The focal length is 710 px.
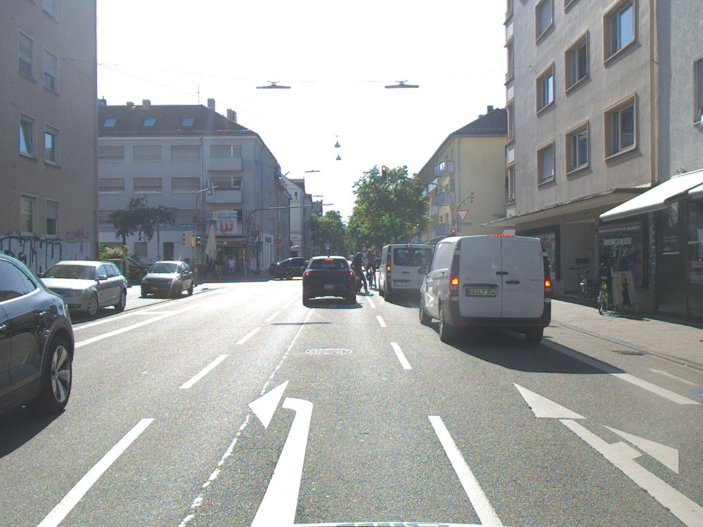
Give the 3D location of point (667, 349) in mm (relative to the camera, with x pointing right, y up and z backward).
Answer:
(5296, -1378, -11860)

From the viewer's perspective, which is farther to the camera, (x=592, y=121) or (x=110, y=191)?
(x=110, y=191)

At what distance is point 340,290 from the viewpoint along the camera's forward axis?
2293 cm

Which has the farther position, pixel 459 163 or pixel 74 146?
pixel 459 163

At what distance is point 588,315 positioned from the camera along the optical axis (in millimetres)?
17991

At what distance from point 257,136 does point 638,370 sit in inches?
2292

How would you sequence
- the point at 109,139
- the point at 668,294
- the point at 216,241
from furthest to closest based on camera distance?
the point at 109,139, the point at 216,241, the point at 668,294

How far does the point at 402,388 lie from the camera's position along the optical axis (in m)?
8.19

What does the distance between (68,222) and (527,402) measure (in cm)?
2571

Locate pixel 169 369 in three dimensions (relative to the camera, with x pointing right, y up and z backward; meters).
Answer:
(-2.49, -1.39, -9.74)

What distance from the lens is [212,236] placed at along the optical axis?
199 ft

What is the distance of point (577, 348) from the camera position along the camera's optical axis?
12310 mm

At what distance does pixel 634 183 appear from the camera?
1917 centimetres

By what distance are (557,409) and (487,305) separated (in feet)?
16.7

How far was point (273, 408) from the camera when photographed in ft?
23.5

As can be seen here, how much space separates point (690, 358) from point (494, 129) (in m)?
56.8

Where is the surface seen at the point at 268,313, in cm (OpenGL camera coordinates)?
(-227, -130, -1946)

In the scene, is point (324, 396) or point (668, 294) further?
point (668, 294)

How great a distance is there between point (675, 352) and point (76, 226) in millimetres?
25221

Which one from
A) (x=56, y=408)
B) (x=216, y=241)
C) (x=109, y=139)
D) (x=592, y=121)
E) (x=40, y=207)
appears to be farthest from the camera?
(x=109, y=139)

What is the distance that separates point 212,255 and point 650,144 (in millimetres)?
46982

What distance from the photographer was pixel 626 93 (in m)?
19.7

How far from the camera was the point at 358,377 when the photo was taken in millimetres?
8857
